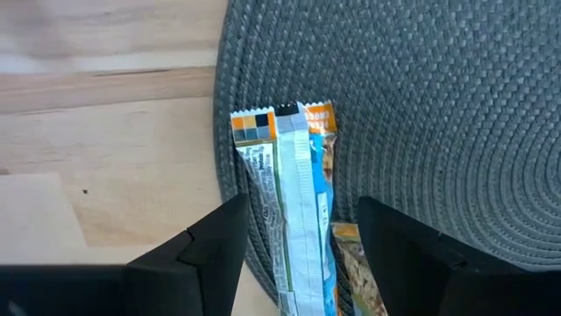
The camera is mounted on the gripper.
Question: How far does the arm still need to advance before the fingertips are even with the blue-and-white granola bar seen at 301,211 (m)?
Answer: I'd say 0.010 m.

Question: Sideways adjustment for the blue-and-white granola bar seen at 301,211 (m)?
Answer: It comes to 0.002 m to the left.

